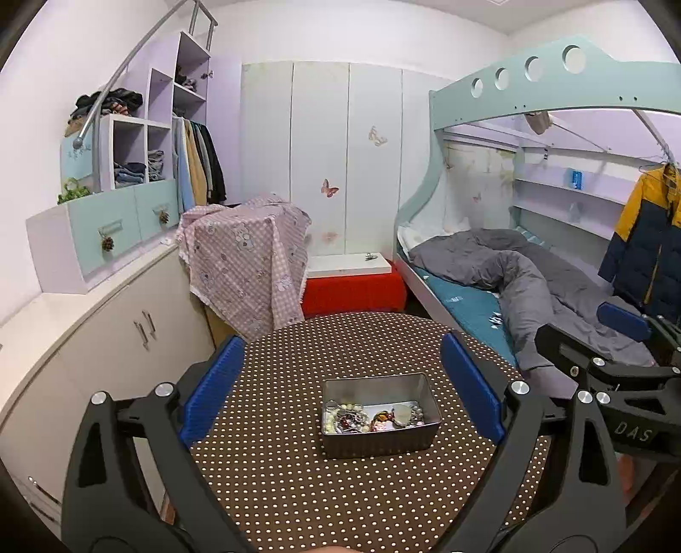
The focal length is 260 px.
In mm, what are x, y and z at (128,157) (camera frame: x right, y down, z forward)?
(-929, -463, 790)

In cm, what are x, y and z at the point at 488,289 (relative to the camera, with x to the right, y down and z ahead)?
(79.4, 13.7, 126.0)

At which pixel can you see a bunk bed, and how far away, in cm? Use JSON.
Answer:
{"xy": [511, 277], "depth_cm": 107.0}

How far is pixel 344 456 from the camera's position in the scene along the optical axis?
267 millimetres

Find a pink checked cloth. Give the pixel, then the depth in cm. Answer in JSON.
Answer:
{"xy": [247, 264], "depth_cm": 113.8}

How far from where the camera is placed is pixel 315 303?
1.67 meters

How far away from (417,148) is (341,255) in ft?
3.20

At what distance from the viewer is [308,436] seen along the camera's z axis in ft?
1.00

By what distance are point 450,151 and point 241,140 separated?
1.52 metres

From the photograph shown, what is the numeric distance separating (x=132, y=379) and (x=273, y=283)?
0.72m

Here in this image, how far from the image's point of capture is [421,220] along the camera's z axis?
1916mm

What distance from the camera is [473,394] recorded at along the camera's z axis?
8.1 cm

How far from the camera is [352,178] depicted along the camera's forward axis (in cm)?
177.1

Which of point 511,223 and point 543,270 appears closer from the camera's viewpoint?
point 543,270

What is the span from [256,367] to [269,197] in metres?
1.39

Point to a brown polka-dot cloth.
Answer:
(298,489)

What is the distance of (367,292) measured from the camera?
1686 mm

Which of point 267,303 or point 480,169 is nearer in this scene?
point 267,303

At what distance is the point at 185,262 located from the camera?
1064mm

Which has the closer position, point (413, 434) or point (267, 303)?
point (413, 434)
